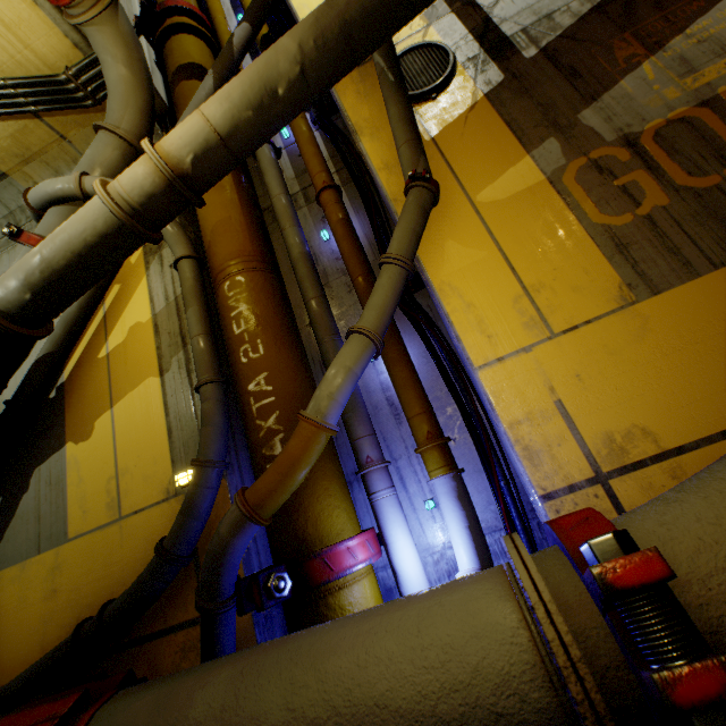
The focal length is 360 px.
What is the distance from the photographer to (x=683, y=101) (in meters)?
3.14

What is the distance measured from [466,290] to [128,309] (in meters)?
3.90

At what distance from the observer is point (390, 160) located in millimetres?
3865

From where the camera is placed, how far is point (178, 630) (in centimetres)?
307

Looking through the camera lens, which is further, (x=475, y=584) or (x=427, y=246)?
(x=427, y=246)

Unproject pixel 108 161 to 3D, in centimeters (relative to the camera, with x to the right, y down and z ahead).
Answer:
(-297, -235, 424)

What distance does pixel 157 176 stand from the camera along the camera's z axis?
304cm

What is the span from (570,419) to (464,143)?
2.85m

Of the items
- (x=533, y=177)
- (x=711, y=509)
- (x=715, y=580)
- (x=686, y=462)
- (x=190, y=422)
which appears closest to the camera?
(x=715, y=580)

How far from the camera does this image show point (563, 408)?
2721 millimetres

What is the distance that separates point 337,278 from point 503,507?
285cm

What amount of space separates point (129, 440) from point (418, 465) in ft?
9.76

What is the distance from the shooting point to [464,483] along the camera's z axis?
2.88 m

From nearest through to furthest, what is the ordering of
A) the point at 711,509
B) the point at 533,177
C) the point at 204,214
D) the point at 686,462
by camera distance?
the point at 711,509 < the point at 686,462 < the point at 533,177 < the point at 204,214

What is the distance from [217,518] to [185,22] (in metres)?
6.82

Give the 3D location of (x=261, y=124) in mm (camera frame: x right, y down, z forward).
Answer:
(-870, -2047, 3111)

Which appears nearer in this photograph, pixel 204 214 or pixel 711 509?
pixel 711 509

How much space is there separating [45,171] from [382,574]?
7.01m

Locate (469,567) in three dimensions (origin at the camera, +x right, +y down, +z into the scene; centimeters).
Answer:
(74, 143, 253)

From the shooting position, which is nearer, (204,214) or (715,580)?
(715,580)

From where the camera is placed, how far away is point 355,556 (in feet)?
8.77

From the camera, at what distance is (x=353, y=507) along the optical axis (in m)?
3.12

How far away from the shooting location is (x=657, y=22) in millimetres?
3430
